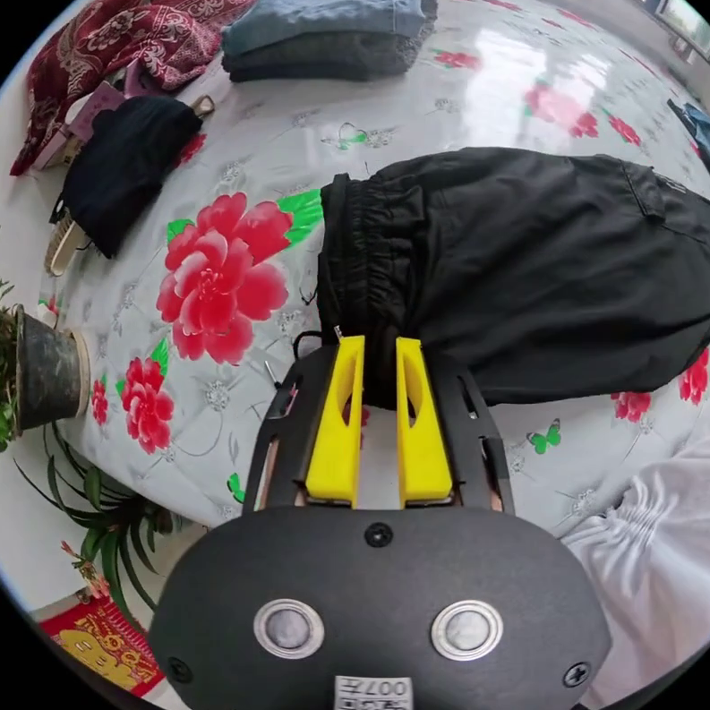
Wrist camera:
As seen in the photo, which lies farther from the camera: the surface at (241, 470) or the surface at (548, 256)? Tell me briefly.
Probably the surface at (241, 470).
Need to know if the surface at (246, 448) is further from the camera than the surface at (543, 232). Reply YES or NO.
YES
Tell me how far into the scene the surface at (252, 425) sits, measured from the camera. A rough figure will do. Tell me briefly.
25 centimetres, roughly.
Guess how far the surface at (416, 260) is from the lens. A rough figure will do. Tell me briefly.
19 centimetres.
